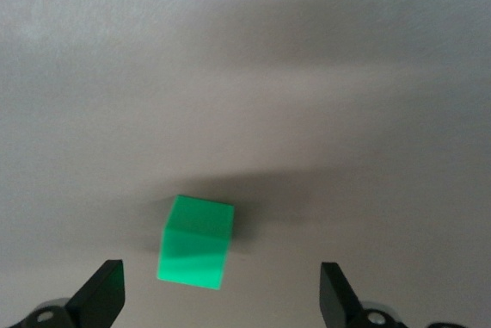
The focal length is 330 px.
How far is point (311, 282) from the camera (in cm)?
21.6
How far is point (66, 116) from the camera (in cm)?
17.7
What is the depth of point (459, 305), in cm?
21.9
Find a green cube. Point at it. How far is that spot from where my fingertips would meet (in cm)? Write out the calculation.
Where the fingertips would meet: at (222, 283), depth: about 16.4 cm
Green cube: at (196, 242), depth: about 16.8 cm
Forward = object depth - fingertip depth = 16.8 - 16.4 = 0.4 cm
Right of the fingertips: about -1.3 cm
Down from the fingertips: about -1.9 cm
Total distance = sqrt(forward^2 + right^2 + down^2) = sqrt(0.4^2 + (-1.3)^2 + (-1.9)^2) = 2.3 cm
